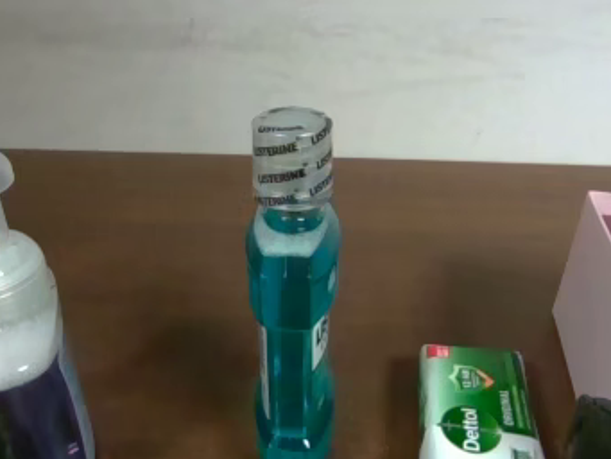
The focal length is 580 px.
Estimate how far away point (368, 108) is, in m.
0.60
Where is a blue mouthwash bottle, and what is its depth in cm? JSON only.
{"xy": [294, 307], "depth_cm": 23.0}
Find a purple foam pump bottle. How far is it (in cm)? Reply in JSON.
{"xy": [4, 352], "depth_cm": 21.3}
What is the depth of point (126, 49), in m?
0.59
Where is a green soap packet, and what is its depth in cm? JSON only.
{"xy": [482, 429], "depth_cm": 27.9}
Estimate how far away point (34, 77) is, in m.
0.61
